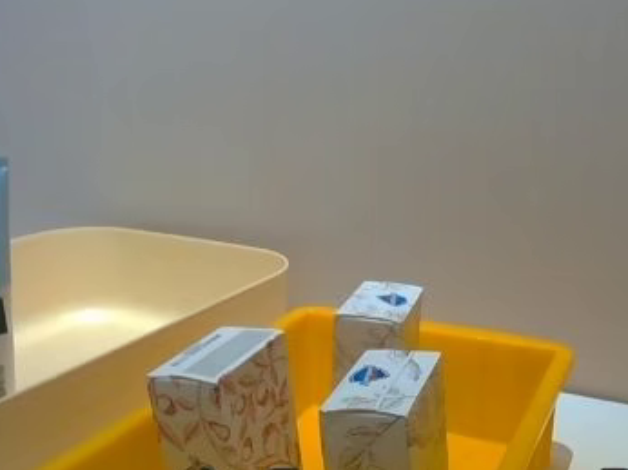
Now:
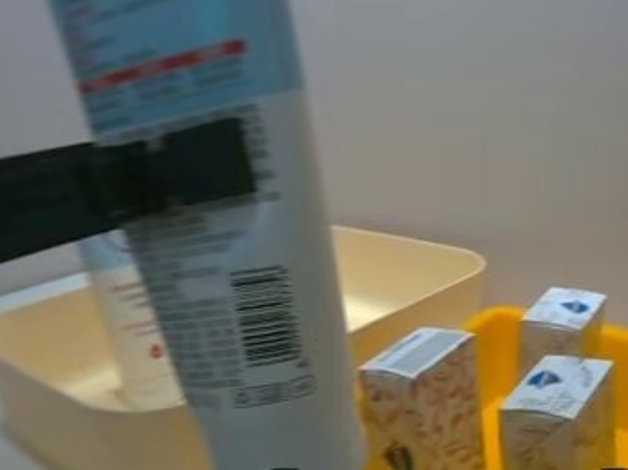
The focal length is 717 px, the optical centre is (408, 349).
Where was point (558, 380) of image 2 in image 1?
[384, 375]
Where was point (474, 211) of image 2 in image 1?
[275, 207]
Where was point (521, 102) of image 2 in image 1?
[322, 89]
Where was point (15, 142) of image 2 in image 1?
out of view
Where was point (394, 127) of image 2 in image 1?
[181, 115]
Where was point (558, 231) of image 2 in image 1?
[366, 227]
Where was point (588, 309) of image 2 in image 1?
[407, 301]
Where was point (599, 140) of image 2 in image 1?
[406, 130]
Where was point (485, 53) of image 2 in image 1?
[281, 34]
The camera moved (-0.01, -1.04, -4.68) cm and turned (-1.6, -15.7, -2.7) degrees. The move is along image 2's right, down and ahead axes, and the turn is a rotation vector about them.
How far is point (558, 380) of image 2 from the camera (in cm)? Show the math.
In image 1: (384, 375)
Lens distortion: small
With the camera's turn undone = (384, 375) rotated by (1.6, 15.7, 2.7) degrees = (583, 359)
Parallax in x = 583 − 558 = 25 px
Pixels from centre = 583 − 408 = 175 px
Depth = (focal length × move right − pixels from centre × move ahead) ÷ parallax = (717 × (-0.01) − 175 × (-4.68)) ÷ 25 = (-7.17 − (-819)) ÷ 25 = 811.83 ÷ 25 = 32.5 cm
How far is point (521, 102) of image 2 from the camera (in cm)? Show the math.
In image 1: (322, 89)
Lens distortion: small
With the camera's turn undone = (322, 89) rotated by (1.6, 15.7, 2.7) degrees = (533, 65)
Parallax in y = 65 − 102 = -37 px
Pixels from centre = 65 − 349 = -284 px
Depth = (focal length × move down − pixels from centre × move ahead) ÷ parallax = (717 × (-1.04) − (-284) × (-4.68)) ÷ (-37) = (-745.68 − 1329.12) ÷ (-37) = -2074.8 ÷ (-37) = 56.1 cm
